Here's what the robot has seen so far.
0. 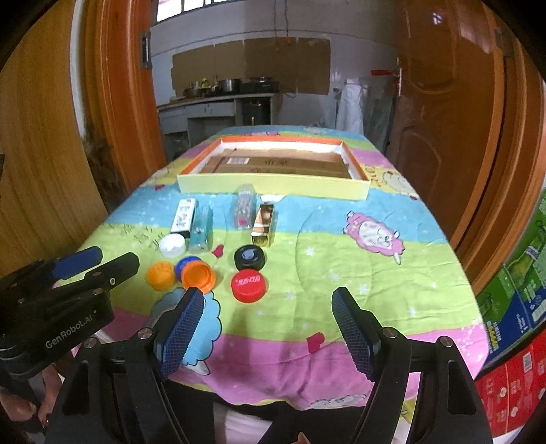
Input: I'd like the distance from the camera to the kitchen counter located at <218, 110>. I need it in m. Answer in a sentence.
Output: The kitchen counter located at <218, 110> appears at a camera distance of 1.6 m.
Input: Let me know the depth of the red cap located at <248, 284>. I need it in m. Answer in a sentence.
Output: The estimated depth of the red cap located at <248, 284> from the camera is 0.2 m.
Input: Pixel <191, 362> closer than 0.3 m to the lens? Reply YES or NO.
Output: YES
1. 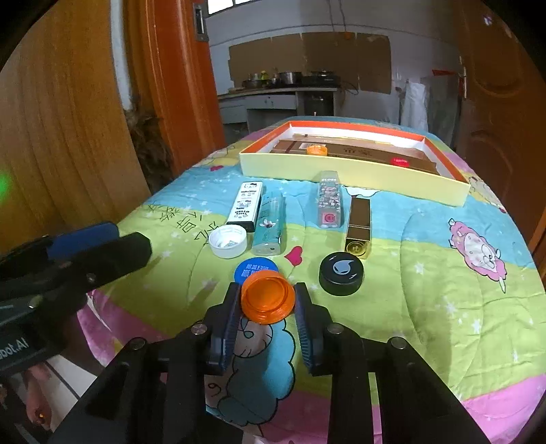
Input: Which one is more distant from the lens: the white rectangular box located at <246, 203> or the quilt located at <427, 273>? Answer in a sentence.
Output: In this photo, of the white rectangular box located at <246, 203> and the quilt located at <427, 273>, the more distant one is the white rectangular box.
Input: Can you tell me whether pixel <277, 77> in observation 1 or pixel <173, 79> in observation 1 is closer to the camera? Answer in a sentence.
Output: Looking at pixel <277, 77> in observation 1 and pixel <173, 79> in observation 1, the camera sits closer to pixel <173, 79> in observation 1.
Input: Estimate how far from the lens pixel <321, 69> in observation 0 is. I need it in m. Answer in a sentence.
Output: In camera coordinates, pixel <321, 69> in observation 0 has a depth of 1.6 m.
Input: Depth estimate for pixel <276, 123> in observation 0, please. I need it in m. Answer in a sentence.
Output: Pixel <276, 123> in observation 0 lies at roughly 2.0 m from the camera.
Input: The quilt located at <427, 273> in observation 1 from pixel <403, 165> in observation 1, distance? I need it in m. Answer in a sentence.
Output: The vector from the quilt located at <427, 273> in observation 1 to pixel <403, 165> in observation 1 has a length of 0.2 m.
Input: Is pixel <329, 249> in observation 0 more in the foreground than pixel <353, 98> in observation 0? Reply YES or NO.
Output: YES
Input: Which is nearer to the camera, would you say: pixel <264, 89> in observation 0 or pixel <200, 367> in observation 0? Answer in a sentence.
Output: Comparing pixel <264, 89> in observation 0 and pixel <200, 367> in observation 0, the smaller distance from the camera belongs to pixel <200, 367> in observation 0.
